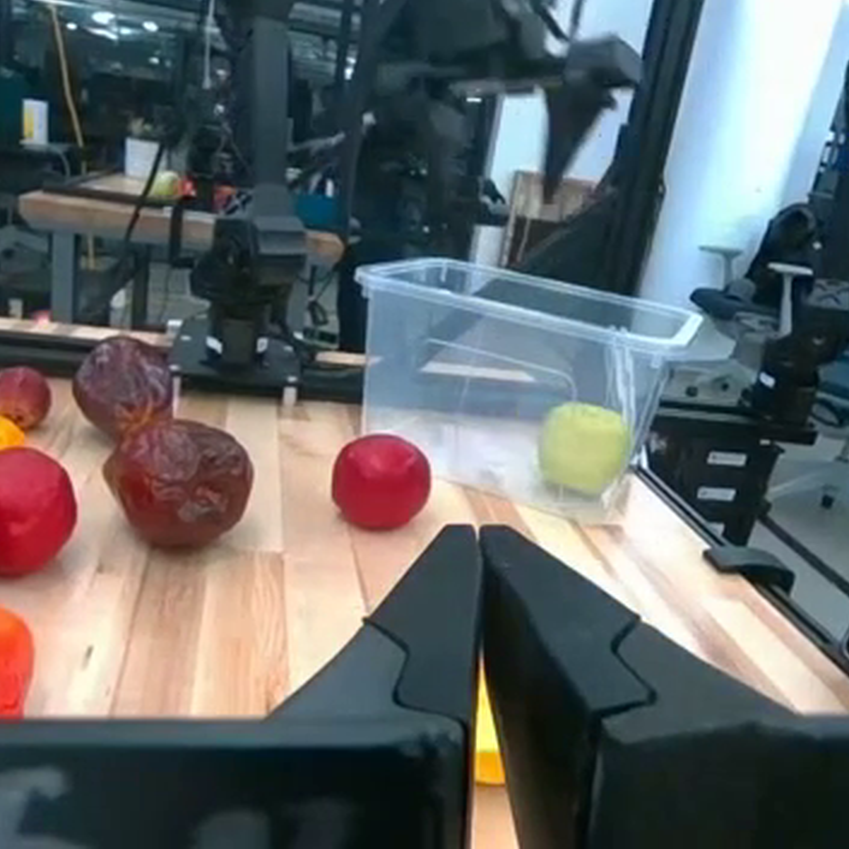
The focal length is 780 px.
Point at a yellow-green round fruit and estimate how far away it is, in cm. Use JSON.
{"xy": [583, 450], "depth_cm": 57.4}
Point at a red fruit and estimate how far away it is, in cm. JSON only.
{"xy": [378, 465], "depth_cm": 51.6}
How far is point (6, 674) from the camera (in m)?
0.28
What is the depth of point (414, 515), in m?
0.54
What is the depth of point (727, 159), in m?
3.71
